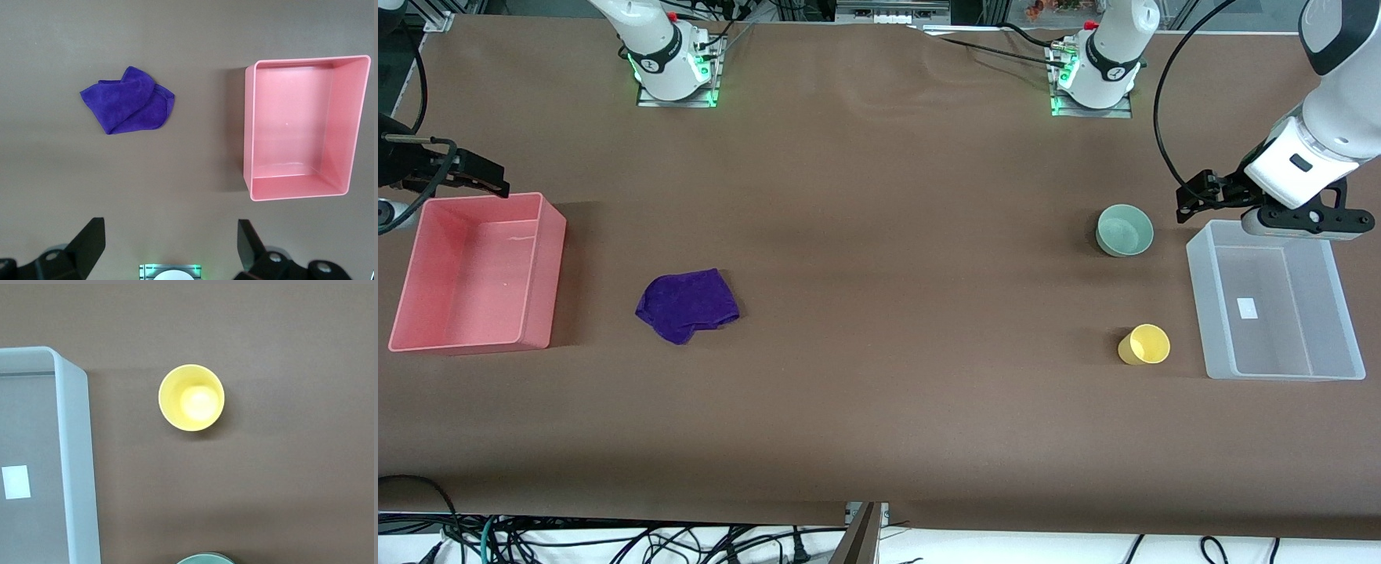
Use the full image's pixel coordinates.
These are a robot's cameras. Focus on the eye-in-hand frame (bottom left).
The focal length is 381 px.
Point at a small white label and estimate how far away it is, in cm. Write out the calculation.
Pixel: (17, 482)
Opposite edges: (14, 466), (18, 498)
Size in pixels = √((18 − 14)² + (498 − 466)²) = 32 px
Real size ≈ 4.5 cm
Depth = focal length × real size ÷ size in pixels = 381 × 4.5 ÷ 32 = 53.6 cm
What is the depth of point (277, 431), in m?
0.52
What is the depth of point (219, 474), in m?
0.53
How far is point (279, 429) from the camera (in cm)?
52.3
